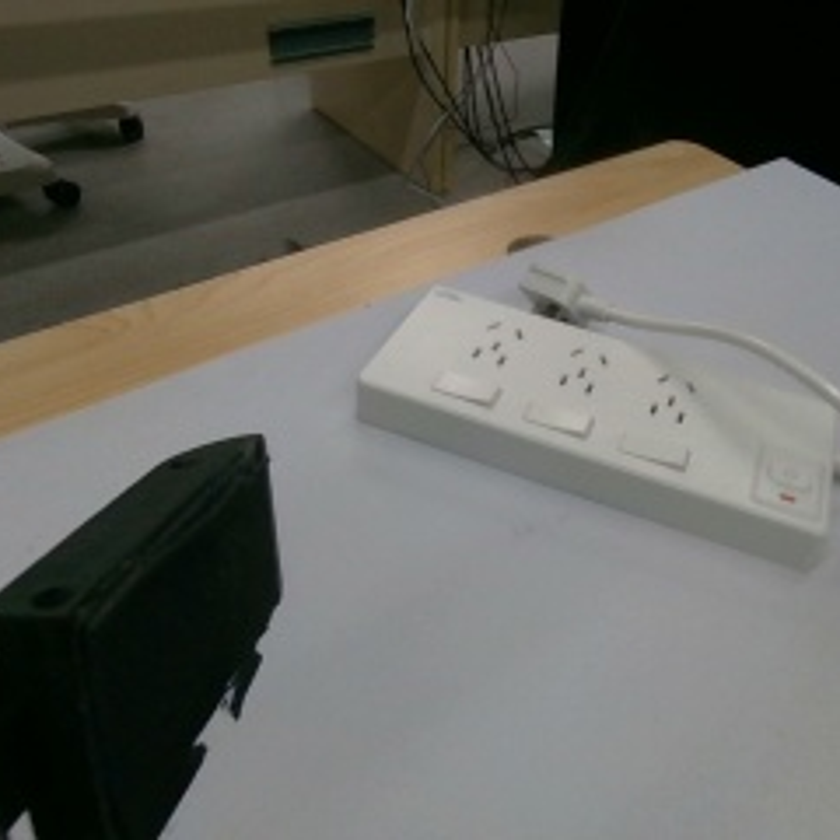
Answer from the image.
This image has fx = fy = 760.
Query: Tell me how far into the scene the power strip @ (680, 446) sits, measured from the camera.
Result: 13.0in
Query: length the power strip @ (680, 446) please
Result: 8.2in
